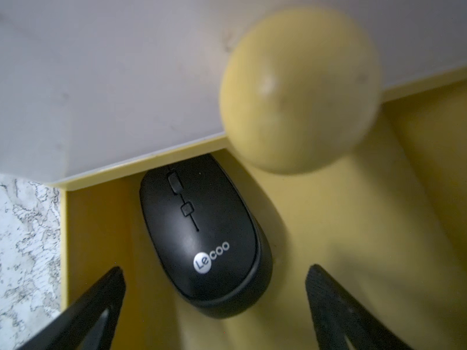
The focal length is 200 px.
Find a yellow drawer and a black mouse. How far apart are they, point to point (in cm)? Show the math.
Yellow drawer: at (351, 216), depth ~ 12.4 cm
Black mouse: at (211, 246), depth ~ 10.3 cm
Gap across the image ~ 8.9 cm
Depth gap = 12.4 - 10.3 = 2.1 cm
Distance = sqrt(gap across the image**2 + depth gap**2) = sqrt(8.9**2 + 2.1**2) = 9.1 cm
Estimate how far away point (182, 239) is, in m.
0.11
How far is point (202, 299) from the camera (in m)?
0.10
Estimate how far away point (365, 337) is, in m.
0.06
